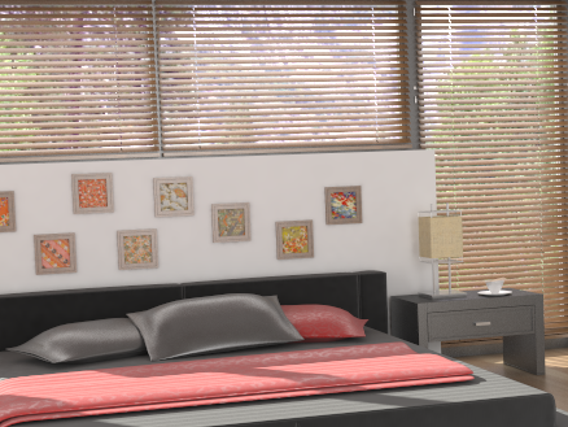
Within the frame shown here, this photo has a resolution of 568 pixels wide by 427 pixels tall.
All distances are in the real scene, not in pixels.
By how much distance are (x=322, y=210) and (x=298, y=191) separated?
0.54ft

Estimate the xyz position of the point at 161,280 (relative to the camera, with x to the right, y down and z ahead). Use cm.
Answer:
(-63, 35, 589)

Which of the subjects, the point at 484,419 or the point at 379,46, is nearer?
the point at 484,419

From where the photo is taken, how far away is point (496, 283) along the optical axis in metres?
5.99

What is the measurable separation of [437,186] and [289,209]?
1.04 meters

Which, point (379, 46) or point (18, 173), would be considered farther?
point (379, 46)

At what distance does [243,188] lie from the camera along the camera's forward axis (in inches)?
236

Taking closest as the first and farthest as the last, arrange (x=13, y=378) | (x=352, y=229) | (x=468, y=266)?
(x=13, y=378), (x=352, y=229), (x=468, y=266)

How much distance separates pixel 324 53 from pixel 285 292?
1397mm

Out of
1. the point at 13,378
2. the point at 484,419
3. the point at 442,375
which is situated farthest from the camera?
the point at 13,378

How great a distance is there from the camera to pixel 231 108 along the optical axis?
624 cm

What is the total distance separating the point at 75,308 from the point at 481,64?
272 cm

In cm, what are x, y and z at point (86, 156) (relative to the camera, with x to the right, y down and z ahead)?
(-103, -30, 604)

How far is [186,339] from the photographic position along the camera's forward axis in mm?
5076

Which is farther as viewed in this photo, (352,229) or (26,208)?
(352,229)

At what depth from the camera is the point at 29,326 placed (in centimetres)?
555

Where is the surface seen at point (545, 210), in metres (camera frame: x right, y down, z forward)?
(1.55, -0.01, 6.81)

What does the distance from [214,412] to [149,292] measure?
190cm

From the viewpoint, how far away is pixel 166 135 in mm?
6162

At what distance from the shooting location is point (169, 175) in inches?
232

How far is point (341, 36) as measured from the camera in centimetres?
646

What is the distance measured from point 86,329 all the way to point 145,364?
372mm

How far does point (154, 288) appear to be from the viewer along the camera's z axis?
5698mm
